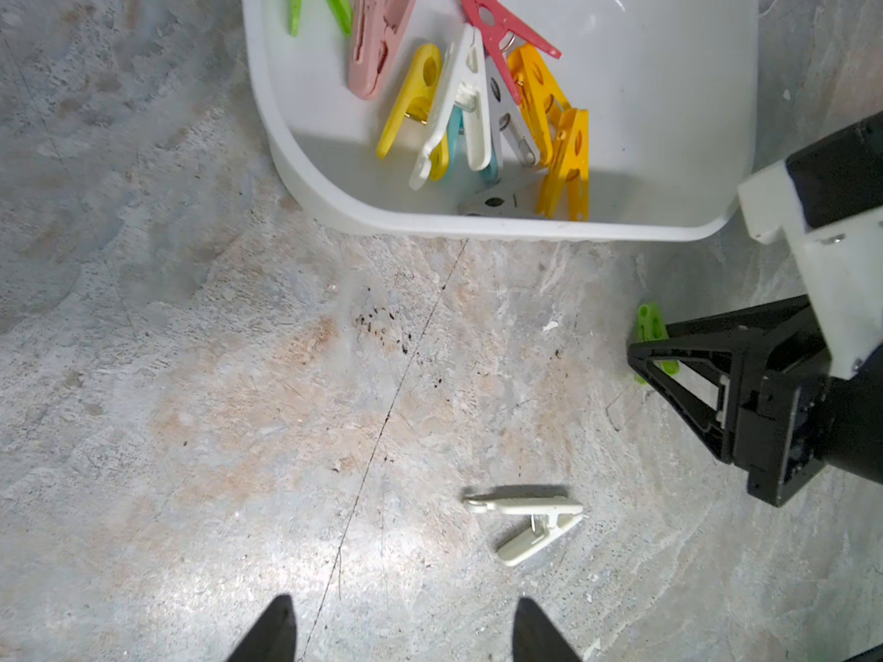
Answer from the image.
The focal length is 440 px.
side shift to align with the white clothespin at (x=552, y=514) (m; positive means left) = -0.09
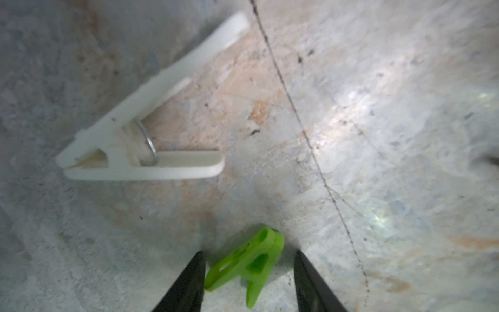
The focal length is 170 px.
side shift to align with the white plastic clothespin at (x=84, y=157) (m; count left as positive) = 0.06
